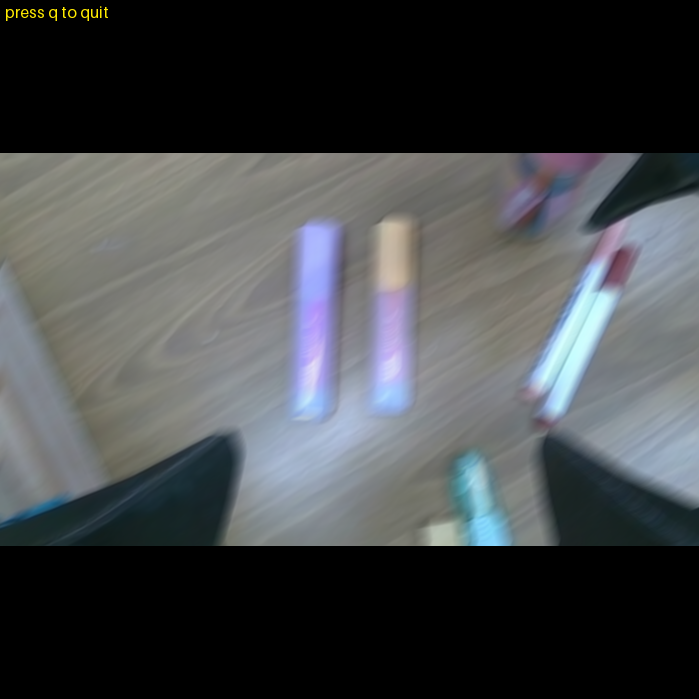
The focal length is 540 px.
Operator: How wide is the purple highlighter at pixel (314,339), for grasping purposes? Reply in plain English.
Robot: That'd be about 2.4 centimetres.
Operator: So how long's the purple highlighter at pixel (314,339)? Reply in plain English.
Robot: It's about 11.6 centimetres long.
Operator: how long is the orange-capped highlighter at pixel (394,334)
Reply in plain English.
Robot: I'd guess 11.6 centimetres.
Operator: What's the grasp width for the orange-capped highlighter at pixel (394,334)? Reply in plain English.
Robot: 2.3 centimetres
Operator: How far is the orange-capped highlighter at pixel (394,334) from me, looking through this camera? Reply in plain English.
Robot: 32.0 centimetres from the camera.
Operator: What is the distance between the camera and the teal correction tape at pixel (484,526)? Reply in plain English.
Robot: 31.0 centimetres from the camera.
